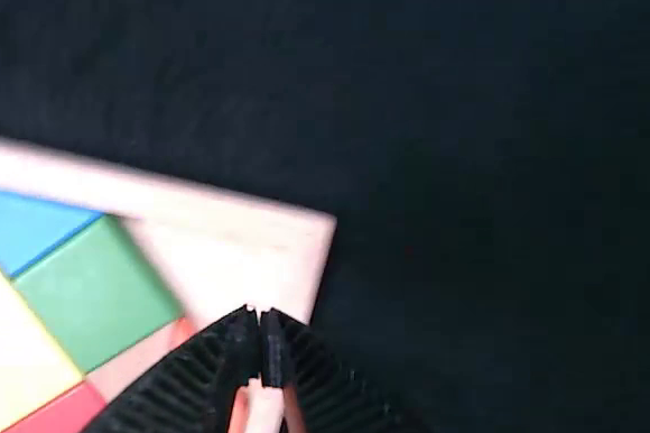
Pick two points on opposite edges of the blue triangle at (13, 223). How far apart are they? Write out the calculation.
Physical span ≈ 2.3 cm
Edges: (4, 270), (20, 194)
Apparent span = √((20 - 4)² + (270 - 194)²) = 78 px
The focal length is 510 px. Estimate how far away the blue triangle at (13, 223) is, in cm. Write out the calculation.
Distance from the camera = focal length × physical span / apparent span = 510 × 2.3 / 78 = 15.0 cm
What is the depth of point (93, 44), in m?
0.138
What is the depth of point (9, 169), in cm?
14.5
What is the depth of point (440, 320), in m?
0.156
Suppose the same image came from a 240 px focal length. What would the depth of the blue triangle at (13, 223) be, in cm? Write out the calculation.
Distance from the camera = focal length × physical span / apparent span = 240 × 2.3 / 78 = 7.1 cm
